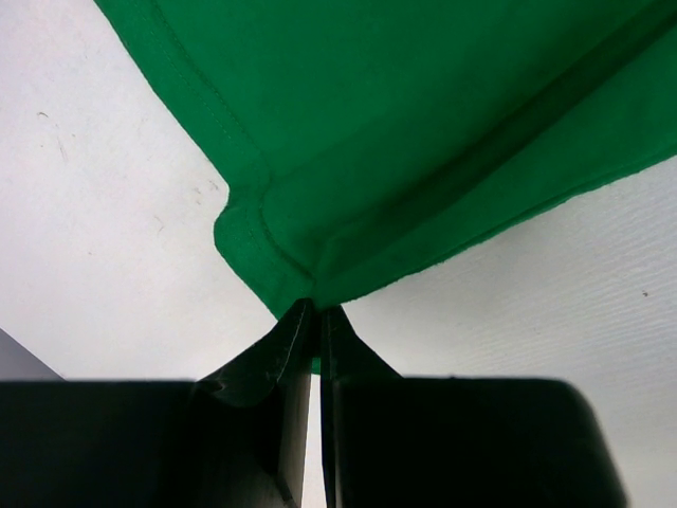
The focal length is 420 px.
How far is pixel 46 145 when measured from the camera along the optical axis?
0.614 feet

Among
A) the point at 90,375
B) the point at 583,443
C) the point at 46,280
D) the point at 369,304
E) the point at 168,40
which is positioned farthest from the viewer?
the point at 90,375

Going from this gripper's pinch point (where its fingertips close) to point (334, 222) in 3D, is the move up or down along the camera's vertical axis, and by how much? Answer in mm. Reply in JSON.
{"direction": "up", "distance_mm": 32}

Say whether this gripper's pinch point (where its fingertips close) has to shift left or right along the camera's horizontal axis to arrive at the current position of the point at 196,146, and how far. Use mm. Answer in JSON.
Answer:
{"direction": "left", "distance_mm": 50}

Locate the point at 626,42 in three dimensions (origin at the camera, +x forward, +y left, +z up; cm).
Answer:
(10.8, -7.8, 5.8)

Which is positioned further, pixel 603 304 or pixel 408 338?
pixel 408 338

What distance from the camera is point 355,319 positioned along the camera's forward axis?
0.626ft

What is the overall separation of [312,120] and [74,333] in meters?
0.226

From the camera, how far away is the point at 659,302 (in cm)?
14.4

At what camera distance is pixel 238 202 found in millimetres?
173

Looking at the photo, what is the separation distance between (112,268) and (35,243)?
0.165 feet

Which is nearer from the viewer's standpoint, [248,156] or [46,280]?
[248,156]

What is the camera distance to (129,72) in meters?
0.156

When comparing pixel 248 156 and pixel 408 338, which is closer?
pixel 248 156

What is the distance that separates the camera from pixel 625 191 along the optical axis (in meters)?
0.128

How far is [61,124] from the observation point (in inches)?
7.02

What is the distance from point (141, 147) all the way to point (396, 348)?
5.65 inches

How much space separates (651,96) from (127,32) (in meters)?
0.165

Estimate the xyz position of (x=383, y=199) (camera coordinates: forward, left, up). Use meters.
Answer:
(0.153, -0.018, 0.023)

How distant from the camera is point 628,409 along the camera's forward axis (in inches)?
6.82

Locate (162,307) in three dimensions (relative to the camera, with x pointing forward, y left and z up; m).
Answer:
(0.227, 0.095, -0.026)

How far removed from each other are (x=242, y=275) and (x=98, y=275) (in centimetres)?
9.6

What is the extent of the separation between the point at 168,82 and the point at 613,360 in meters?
0.202

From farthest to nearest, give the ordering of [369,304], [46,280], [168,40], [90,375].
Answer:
1. [90,375]
2. [46,280]
3. [369,304]
4. [168,40]

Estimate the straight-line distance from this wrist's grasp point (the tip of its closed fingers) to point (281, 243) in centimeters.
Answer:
4.0

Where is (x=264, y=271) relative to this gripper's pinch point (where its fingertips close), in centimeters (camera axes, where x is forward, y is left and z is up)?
(3.6, 2.6, 1.2)

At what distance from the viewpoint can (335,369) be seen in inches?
3.27
